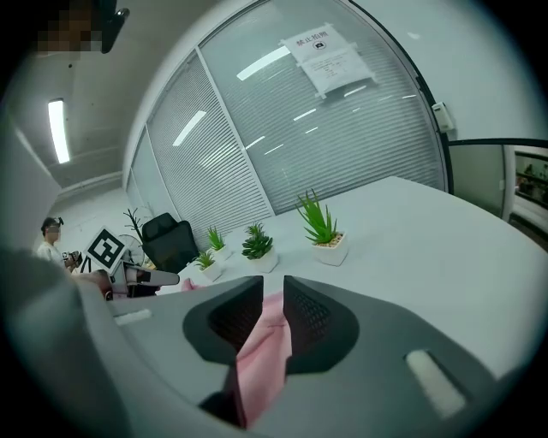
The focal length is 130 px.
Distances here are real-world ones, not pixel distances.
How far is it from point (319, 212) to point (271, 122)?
68.5 centimetres

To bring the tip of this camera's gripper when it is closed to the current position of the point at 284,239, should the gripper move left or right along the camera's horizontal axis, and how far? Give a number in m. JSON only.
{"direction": "right", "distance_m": 0.039}

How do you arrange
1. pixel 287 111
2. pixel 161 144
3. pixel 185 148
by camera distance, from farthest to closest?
pixel 161 144 → pixel 185 148 → pixel 287 111

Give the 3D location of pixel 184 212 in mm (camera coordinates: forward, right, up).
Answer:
(1214, -955, 15)

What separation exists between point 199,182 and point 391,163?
133.2 cm

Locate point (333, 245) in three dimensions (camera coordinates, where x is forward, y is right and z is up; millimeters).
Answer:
(195, 95, -50)

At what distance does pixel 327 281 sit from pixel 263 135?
0.78 m

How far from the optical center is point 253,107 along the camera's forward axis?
64.1 cm

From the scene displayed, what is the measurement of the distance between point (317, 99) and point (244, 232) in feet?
2.74

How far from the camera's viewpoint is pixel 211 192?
3.192 feet

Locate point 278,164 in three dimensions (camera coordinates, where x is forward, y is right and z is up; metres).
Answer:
(0.726, 0.024, 0.287)

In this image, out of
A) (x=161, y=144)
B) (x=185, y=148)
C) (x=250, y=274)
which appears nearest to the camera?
(x=250, y=274)

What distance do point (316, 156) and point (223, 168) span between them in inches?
24.72

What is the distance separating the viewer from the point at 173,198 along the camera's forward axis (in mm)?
1215

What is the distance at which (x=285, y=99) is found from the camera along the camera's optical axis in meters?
0.57

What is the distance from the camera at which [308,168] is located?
2.222ft

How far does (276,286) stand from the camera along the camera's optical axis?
0.710 ft

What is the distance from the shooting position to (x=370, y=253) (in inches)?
7.28

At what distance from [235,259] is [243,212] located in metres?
0.55

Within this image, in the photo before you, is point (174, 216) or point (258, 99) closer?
point (258, 99)

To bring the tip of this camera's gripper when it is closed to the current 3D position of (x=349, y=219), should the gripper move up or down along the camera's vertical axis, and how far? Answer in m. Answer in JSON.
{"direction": "up", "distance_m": 0.038}

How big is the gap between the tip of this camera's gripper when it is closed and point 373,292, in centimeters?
13.8

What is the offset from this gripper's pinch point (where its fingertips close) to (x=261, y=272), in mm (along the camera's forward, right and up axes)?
(177, -23, -82)

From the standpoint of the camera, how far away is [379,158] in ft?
1.73

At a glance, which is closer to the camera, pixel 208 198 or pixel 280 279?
pixel 280 279

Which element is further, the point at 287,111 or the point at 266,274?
the point at 287,111

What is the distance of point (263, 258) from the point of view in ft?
0.85
